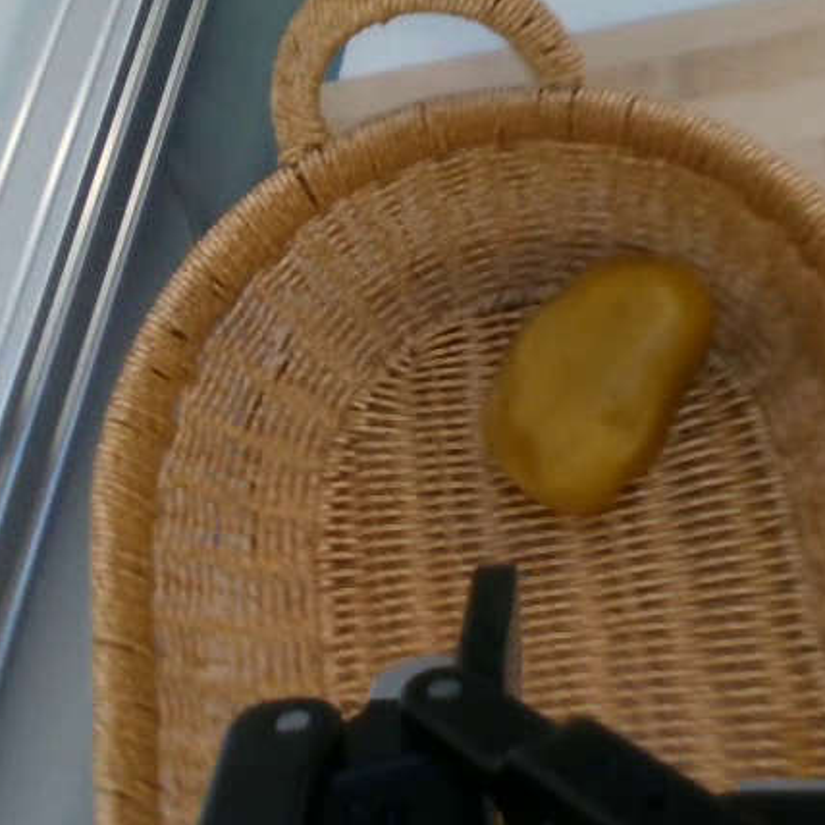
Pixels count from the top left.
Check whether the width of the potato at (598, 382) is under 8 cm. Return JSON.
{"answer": true}
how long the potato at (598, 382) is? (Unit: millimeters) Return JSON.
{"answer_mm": 90}
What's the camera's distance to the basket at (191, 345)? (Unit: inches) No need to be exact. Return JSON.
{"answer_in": 16}
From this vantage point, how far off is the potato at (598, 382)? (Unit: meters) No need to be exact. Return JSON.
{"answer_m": 0.37}
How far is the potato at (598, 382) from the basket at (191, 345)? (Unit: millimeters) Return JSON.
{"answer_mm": 145}
